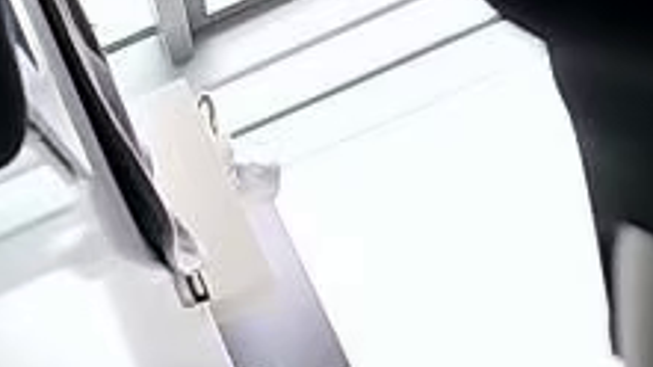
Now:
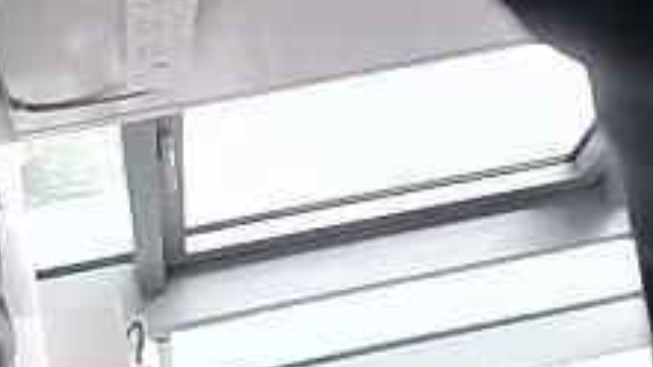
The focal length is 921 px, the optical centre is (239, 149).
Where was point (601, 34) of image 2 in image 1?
on the gripper
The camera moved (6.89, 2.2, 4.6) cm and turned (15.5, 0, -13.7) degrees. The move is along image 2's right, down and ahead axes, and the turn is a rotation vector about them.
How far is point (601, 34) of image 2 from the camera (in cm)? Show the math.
Match in image 1: it moves with the camera, so can't triangulate
Estimated depth: about 6.1 cm
